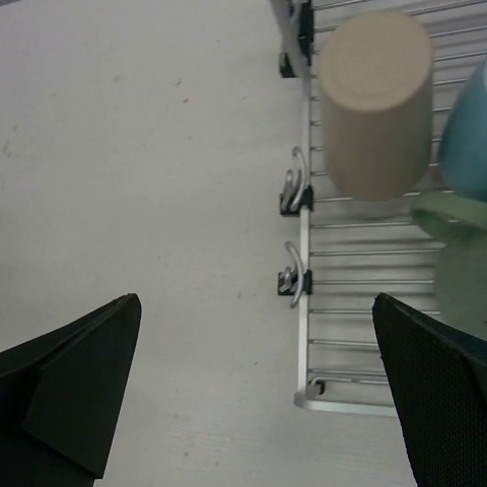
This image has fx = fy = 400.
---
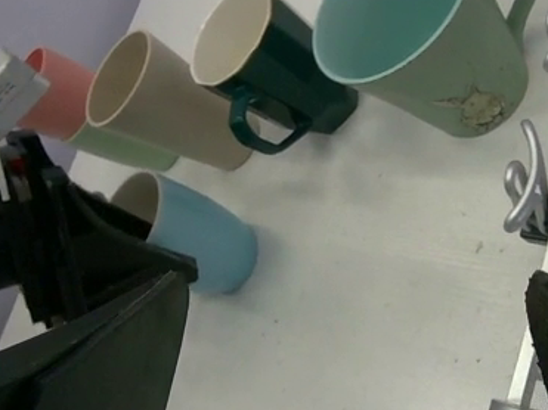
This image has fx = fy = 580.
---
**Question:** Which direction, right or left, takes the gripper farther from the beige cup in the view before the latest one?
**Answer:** left

